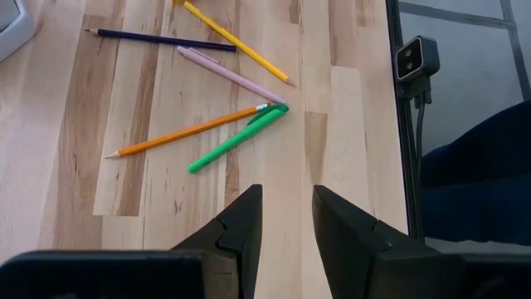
Input: If someone pokes the right side of the yellow pencil at [270, 69] from the camera's perspective, does it slide farther or closer with respect to the dark pencil at [109, 33]?
Output: closer
Input: If you convert top-origin pixel y to y-up coordinates using y' = height - y, which has the larger y', the orange pencil at [148, 144] or the pale pink pen at [191, 53]?
Output: the pale pink pen
Input: To push the green pen at [274, 112] away from the dark pencil at [109, 33], which side of the green pen at [274, 112] does my hand go on, left or right, from the camera's view?
Output: left
Input: Which way in the image should the orange pencil at [148, 144] be dragged so it ends up nearer the yellow pencil at [270, 69], left or right?
Output: right
Input: Which way in the image should the pale pink pen at [191, 53] be dragged so it ends up nearer the green pen at [274, 112], left or right?
Output: right
Input: In pixel coordinates with the origin at the top-left and y increasing downward, which has the smaller y value: the dark pencil at [109, 33] or the green pen at [274, 112]?
Output: the dark pencil
